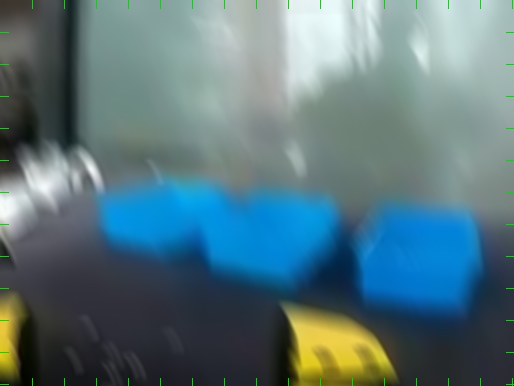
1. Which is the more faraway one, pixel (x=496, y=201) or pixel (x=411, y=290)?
Pixel (x=496, y=201)
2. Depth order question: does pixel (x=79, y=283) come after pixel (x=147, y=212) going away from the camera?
No
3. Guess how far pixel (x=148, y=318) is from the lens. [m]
0.356 m
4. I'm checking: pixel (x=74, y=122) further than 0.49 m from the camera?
Yes
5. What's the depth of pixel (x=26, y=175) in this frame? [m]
0.753 m
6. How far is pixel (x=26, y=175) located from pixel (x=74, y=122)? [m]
0.262 m
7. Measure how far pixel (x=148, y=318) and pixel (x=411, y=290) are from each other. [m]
0.239 m
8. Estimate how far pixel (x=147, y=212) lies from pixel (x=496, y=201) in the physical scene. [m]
0.539 m
